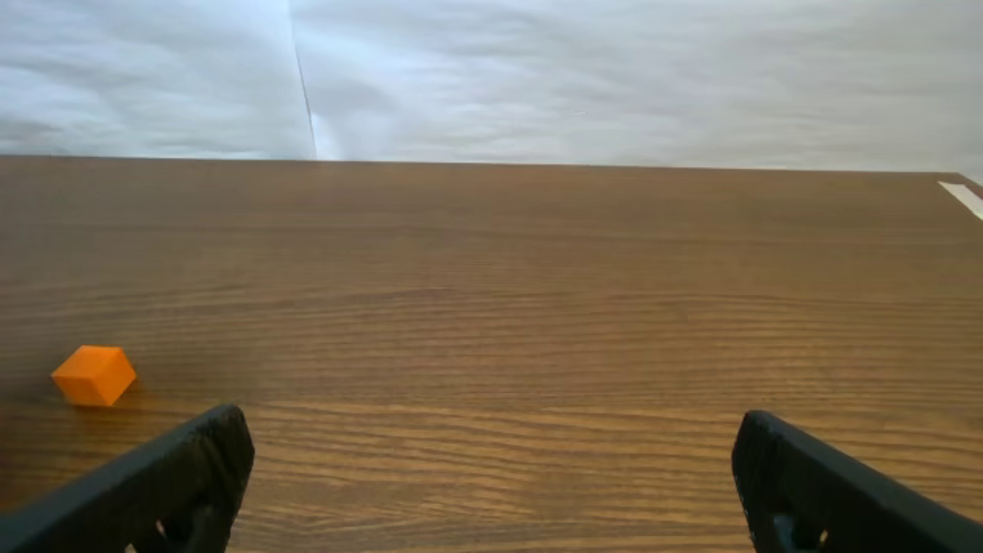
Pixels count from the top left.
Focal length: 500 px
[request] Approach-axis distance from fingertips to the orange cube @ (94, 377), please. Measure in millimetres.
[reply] 134
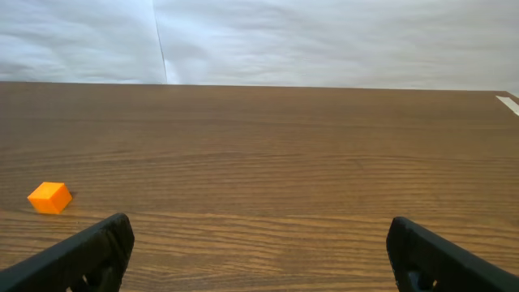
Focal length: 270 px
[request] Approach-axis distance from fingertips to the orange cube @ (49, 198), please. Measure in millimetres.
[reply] 134
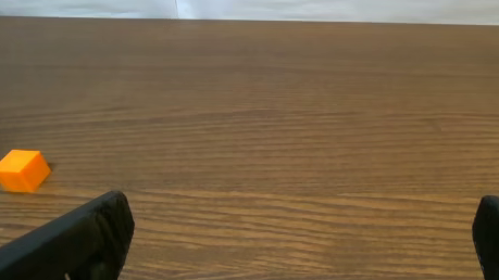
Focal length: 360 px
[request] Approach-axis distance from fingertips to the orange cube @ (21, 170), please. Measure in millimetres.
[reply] 134
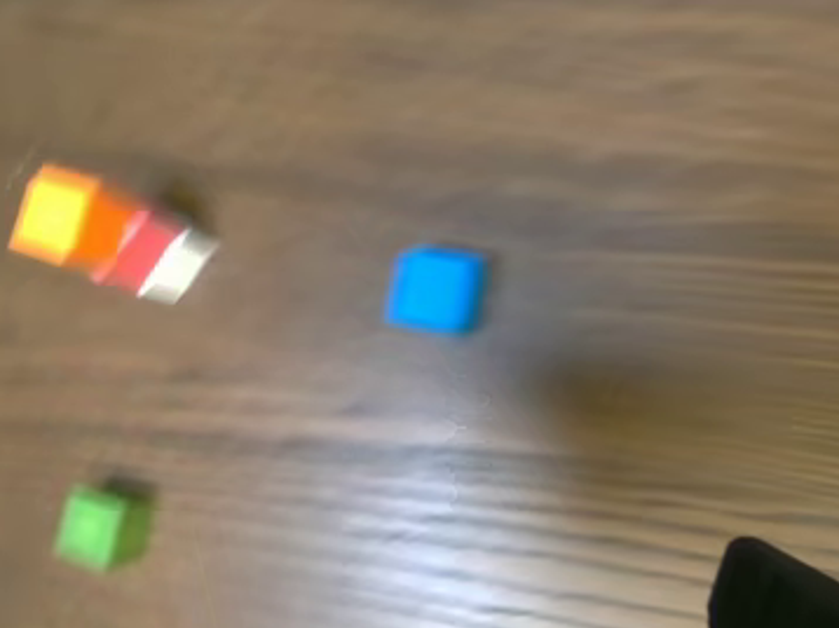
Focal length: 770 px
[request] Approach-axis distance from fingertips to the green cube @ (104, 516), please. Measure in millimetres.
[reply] 152
